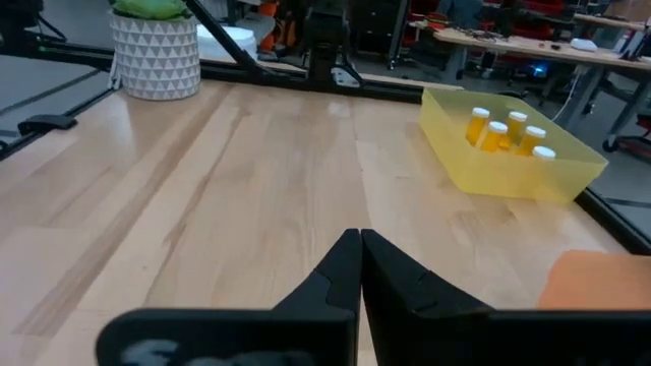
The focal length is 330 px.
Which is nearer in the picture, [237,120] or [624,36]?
[237,120]

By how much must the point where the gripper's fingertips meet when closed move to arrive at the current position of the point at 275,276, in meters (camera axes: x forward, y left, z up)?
(0.176, 0.055, -0.060)

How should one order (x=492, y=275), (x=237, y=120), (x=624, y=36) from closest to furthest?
(x=492, y=275)
(x=237, y=120)
(x=624, y=36)

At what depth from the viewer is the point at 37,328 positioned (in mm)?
223

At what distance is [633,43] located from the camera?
258.6 cm

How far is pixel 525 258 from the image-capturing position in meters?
0.34

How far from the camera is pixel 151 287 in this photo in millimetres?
260

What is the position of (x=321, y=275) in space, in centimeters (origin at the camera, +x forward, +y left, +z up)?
(7.2, 0.1, -2.0)

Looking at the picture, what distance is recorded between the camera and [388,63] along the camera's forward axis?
12.382ft

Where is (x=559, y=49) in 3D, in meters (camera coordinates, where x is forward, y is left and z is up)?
(2.397, -1.710, 0.996)

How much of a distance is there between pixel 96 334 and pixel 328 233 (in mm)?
203

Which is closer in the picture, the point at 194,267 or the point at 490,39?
the point at 194,267

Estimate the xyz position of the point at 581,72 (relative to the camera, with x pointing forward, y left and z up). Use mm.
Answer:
(2866, -2233, 986)

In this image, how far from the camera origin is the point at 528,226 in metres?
0.39

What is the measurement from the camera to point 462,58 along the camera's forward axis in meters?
2.79

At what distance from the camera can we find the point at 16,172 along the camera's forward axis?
35.6 cm

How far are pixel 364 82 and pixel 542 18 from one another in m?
3.59

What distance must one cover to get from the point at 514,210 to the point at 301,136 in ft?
1.02

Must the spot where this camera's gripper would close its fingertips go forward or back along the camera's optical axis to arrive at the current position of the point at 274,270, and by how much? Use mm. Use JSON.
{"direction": "forward", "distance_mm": 180}

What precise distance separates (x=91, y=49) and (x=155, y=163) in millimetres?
475

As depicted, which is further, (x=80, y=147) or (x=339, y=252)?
(x=80, y=147)

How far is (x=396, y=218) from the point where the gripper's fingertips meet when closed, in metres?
0.27

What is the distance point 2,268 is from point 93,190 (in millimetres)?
109

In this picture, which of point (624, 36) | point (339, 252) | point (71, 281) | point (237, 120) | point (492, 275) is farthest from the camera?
point (624, 36)

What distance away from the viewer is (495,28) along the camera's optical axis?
2.72m

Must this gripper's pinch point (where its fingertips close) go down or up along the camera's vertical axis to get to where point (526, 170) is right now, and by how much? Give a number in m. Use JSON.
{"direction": "up", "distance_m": 0.037}

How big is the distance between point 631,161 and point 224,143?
3604mm
